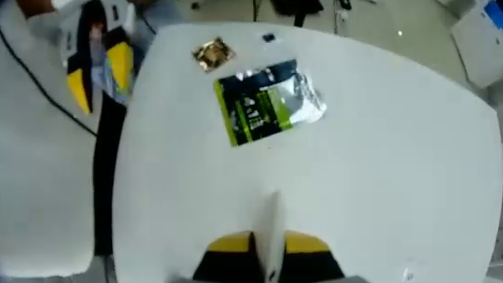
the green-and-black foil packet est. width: 15.2 centimeters.
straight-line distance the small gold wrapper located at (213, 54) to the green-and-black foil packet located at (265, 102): 13.3 centimeters.
